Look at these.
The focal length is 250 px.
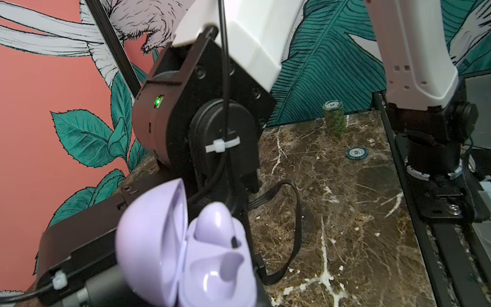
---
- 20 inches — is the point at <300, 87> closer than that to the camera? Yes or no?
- No
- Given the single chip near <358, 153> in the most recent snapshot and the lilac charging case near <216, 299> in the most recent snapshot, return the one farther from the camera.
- The single chip
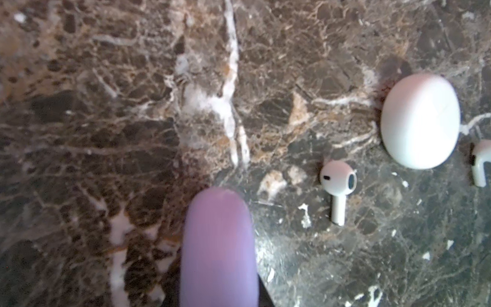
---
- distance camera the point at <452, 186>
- 8 inches
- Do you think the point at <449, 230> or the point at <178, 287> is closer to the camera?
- The point at <178, 287>
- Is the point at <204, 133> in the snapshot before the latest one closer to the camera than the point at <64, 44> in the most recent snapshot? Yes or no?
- No
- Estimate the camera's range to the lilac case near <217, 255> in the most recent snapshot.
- 3 inches
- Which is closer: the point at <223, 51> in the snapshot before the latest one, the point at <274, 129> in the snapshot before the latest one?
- The point at <223, 51> in the snapshot before the latest one
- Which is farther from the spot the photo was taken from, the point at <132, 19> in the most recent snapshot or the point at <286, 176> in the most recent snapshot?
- The point at <286, 176> in the most recent snapshot
